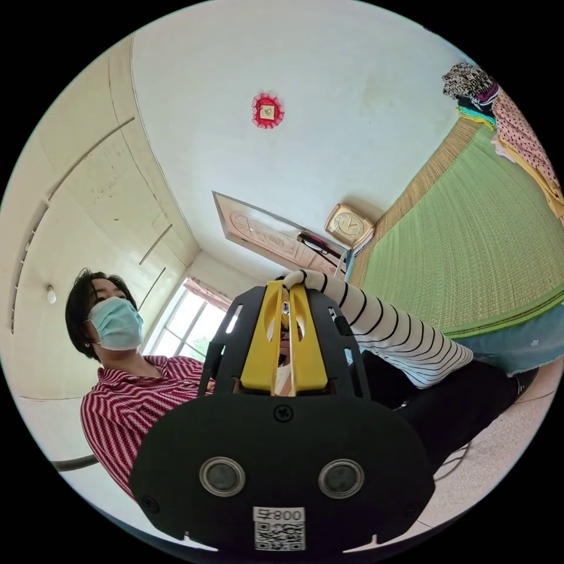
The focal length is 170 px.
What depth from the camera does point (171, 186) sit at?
152.6 centimetres

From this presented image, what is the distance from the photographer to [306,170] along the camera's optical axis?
2.973ft

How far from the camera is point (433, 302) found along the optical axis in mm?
332

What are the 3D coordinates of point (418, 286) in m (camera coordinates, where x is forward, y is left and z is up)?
(0.421, -0.415, -0.001)

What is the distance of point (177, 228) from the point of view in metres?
2.138

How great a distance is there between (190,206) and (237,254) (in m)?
0.994

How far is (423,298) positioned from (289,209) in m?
1.187

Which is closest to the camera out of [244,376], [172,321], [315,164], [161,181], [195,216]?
[244,376]

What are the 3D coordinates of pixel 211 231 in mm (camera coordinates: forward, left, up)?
(2160, 1061, 784)

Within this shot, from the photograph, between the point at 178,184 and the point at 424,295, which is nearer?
the point at 424,295

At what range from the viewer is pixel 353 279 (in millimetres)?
1053

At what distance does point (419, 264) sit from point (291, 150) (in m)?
0.939

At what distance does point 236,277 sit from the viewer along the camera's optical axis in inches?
115.22

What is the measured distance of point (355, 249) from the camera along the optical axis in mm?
1193

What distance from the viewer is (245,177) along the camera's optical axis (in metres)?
1.144

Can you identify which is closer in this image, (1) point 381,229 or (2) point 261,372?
(2) point 261,372

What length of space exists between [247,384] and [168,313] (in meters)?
3.549

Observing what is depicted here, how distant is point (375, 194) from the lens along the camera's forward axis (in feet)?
2.740

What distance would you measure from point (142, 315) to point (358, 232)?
131.18 inches

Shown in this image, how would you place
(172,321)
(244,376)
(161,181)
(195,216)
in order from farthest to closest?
(172,321)
(195,216)
(161,181)
(244,376)

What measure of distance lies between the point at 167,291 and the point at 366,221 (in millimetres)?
3209

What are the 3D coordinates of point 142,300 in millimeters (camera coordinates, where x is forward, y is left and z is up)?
(2055, 2292, -231)

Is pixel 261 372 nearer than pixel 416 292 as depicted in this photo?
Yes
